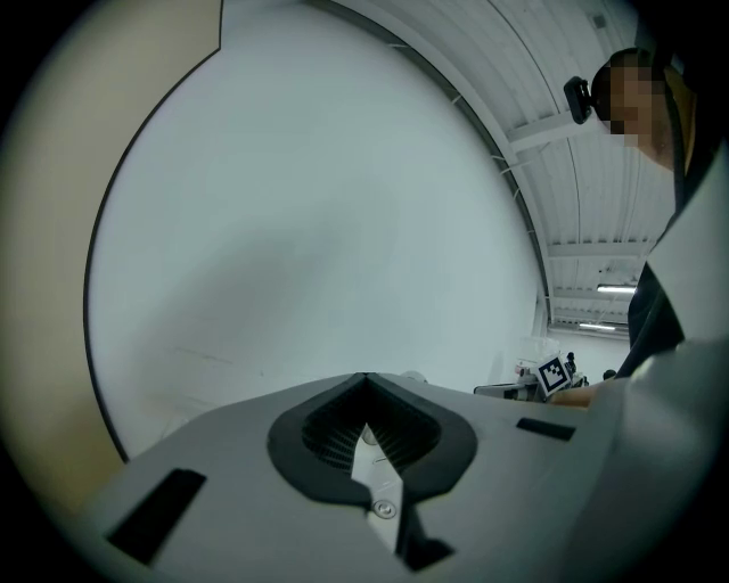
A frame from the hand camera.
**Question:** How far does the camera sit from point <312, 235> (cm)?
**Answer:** 41

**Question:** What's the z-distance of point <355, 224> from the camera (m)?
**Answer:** 0.47

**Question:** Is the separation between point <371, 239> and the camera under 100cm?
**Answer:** Yes

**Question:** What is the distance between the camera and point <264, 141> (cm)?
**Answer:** 32

